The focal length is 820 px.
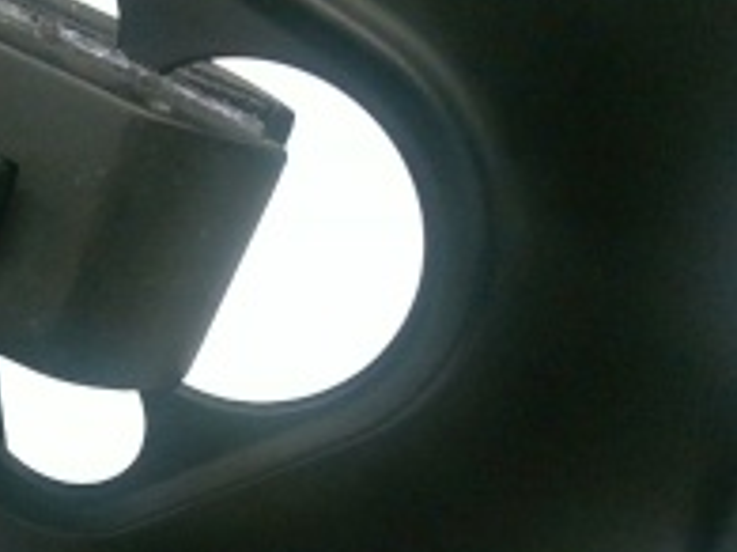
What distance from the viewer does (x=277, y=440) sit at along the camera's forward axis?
78mm

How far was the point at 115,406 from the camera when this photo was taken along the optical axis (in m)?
0.240

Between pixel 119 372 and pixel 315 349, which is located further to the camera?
pixel 315 349

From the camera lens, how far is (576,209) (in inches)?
2.87

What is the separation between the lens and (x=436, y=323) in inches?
2.99

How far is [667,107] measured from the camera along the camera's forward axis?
7.0cm

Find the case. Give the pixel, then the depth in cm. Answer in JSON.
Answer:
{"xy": [549, 353], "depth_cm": 7.7}

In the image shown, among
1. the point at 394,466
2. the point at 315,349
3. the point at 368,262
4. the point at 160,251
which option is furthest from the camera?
the point at 368,262

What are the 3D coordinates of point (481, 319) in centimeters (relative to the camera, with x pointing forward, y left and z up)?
(7.6, -1.0, -0.4)

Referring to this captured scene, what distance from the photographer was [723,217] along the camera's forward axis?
0.244ft

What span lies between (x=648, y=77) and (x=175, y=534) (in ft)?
0.190

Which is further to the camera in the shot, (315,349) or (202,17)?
(315,349)

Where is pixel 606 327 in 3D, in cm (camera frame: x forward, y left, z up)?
(7.7, -2.0, -0.5)

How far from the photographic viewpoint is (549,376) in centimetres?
7.8

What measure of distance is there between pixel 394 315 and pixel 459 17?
0.634ft

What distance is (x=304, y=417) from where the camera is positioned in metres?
0.079

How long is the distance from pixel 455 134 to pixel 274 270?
0.207 metres

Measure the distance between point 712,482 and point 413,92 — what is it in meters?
0.047
